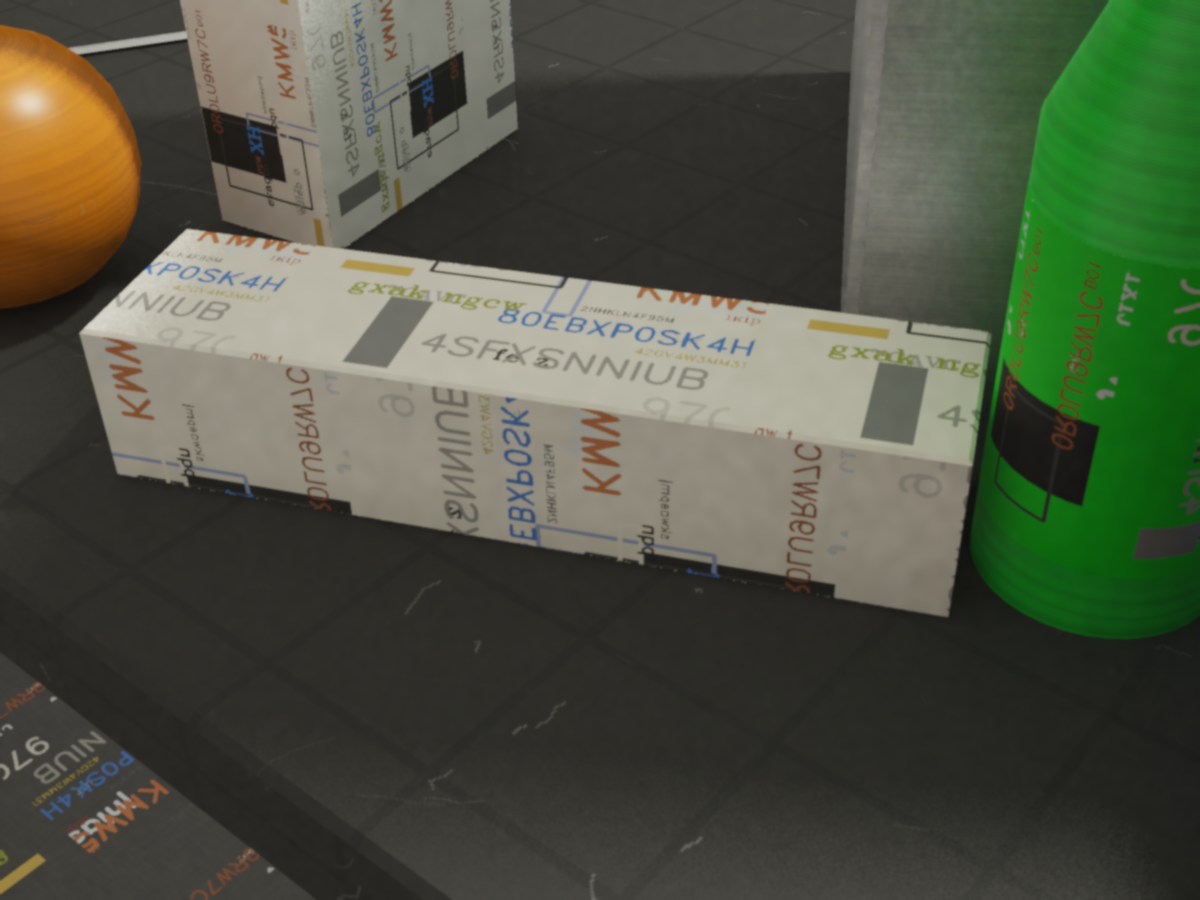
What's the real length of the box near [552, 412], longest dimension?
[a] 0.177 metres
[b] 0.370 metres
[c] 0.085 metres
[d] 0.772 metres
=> a
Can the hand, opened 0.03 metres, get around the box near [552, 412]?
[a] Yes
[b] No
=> b
